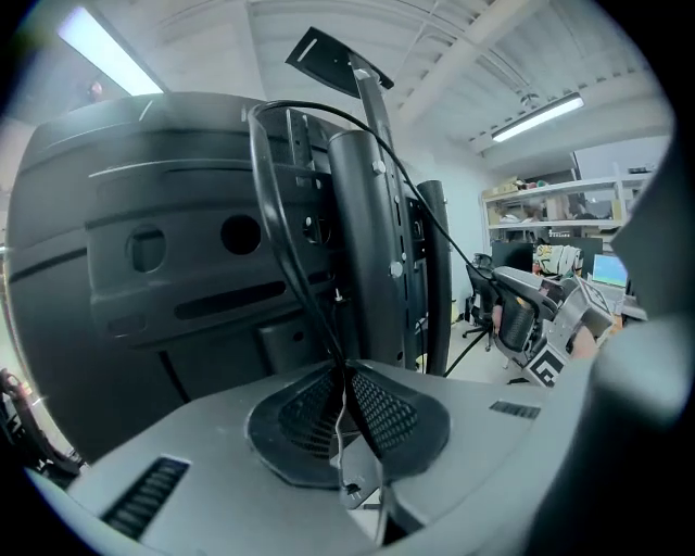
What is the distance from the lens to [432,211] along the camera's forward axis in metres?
0.274

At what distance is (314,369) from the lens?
0.294 ft

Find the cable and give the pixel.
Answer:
[272, 205]

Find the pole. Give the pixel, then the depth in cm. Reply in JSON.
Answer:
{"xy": [365, 239], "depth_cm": 13.7}

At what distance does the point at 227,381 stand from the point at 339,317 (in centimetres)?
16.1

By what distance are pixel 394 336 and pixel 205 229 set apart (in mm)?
183

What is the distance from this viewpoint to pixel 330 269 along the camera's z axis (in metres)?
0.159

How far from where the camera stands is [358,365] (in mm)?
95

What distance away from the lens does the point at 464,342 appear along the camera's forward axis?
186.9 cm

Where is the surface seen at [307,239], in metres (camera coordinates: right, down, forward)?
(-0.032, -0.031, 0.142)

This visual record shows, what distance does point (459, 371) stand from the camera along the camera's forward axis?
4.656 ft

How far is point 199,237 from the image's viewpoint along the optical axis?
0.088m

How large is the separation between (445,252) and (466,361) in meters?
2.081

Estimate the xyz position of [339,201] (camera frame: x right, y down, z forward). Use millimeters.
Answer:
(-4, -66, 140)

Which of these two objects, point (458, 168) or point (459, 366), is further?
point (458, 168)

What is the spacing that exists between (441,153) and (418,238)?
2.506 metres

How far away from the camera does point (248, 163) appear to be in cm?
10.6

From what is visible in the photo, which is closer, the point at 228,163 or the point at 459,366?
the point at 228,163

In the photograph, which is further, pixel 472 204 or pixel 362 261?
pixel 472 204
